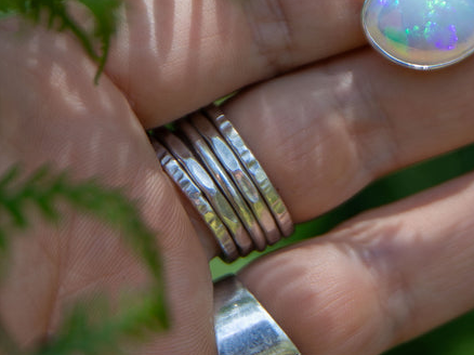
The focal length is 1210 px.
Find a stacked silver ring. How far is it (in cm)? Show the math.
Pixel: (223, 182)
Endpoints: (178, 121), (270, 245)
Apparent size = sqrt((270 - 178)**2 + (245 - 121)**2) = 154 px
True size ~ 2.1 cm
Depth = focal length * true size / apparent size = 1210 * 2.1 / 154 = 16.5 cm
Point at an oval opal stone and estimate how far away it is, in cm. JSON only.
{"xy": [429, 17], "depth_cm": 15.6}
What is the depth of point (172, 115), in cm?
16.1
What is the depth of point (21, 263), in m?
0.14
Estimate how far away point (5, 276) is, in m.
0.14
